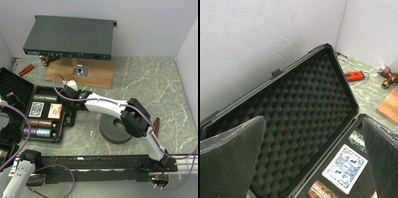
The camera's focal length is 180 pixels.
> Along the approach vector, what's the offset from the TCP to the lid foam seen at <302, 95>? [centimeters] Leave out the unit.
18.4
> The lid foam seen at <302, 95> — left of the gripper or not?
Yes
